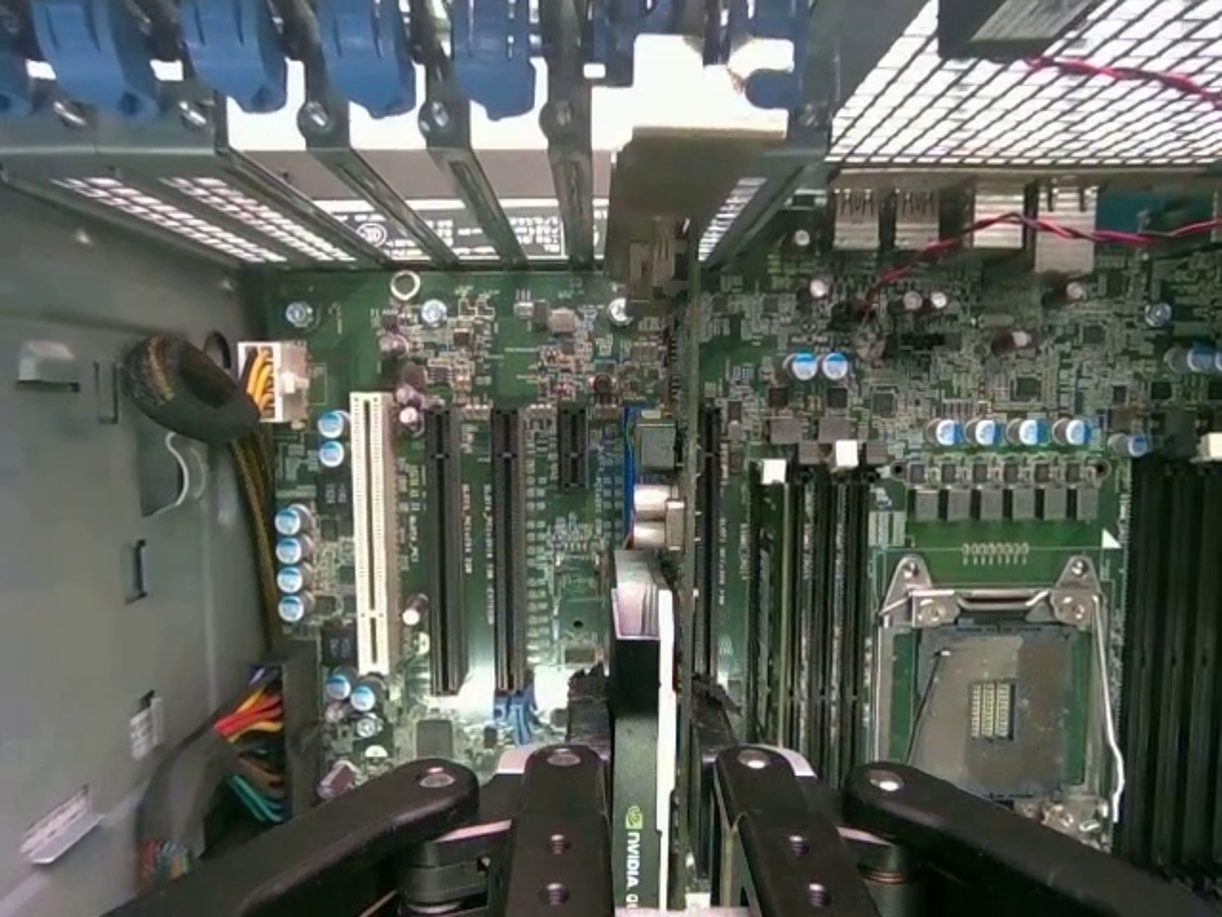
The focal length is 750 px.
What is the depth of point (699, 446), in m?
0.231
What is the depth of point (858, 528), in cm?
23.8
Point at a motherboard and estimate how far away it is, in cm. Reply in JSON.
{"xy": [913, 459], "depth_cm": 23.9}
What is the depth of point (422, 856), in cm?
9.1
